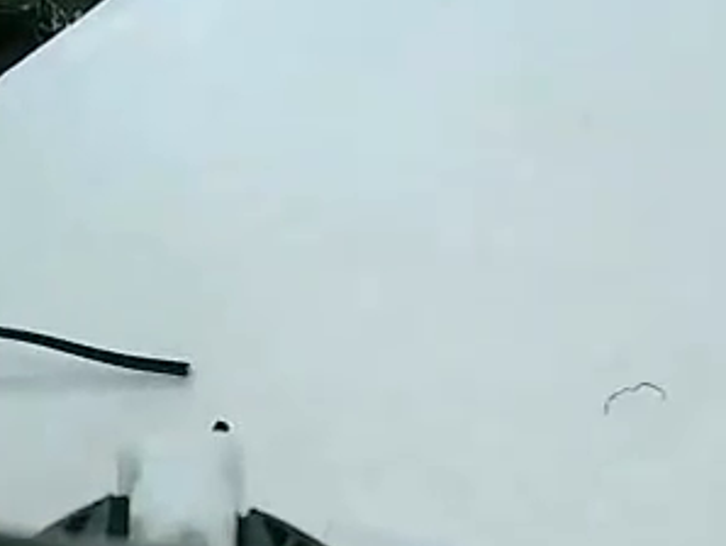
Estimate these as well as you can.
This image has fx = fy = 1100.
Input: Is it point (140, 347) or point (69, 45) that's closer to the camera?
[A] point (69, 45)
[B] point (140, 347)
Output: B
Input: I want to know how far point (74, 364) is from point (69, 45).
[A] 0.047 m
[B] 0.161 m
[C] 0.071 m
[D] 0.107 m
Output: B
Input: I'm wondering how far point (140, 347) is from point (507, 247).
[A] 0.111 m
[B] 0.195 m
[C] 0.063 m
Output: A
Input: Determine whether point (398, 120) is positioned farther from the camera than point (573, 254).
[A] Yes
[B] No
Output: A
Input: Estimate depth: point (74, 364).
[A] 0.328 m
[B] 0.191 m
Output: A
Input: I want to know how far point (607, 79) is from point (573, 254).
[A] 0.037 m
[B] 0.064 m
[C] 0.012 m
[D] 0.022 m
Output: B
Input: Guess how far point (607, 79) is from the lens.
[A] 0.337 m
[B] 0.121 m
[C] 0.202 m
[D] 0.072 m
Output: A
